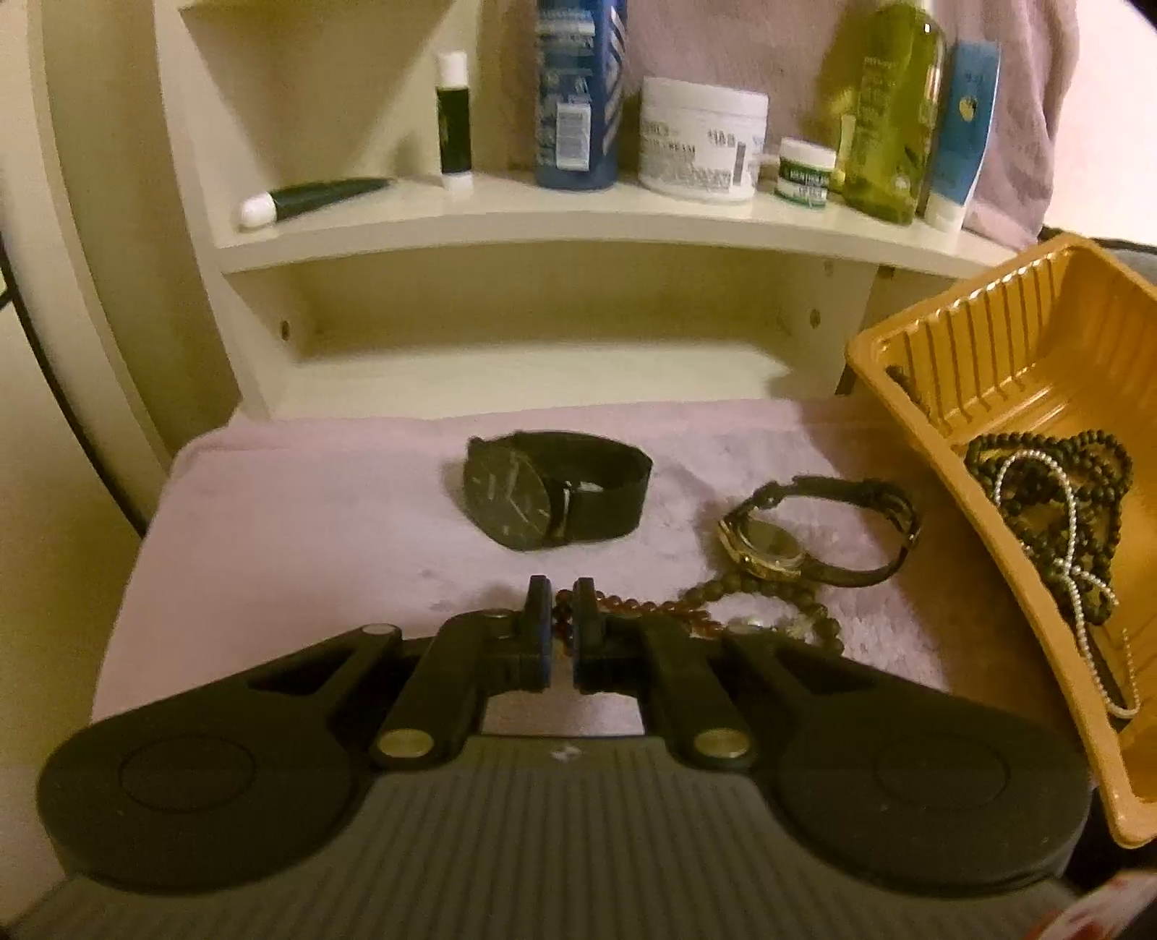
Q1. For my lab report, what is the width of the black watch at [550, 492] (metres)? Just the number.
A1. 0.044

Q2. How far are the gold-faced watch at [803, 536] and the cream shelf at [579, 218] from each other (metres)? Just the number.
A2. 0.160

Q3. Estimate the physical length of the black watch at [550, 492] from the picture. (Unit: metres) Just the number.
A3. 0.068

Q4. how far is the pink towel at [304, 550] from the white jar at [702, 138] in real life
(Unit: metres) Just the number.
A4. 0.242

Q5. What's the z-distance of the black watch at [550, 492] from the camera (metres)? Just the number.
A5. 0.183

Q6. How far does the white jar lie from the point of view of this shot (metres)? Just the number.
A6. 0.205

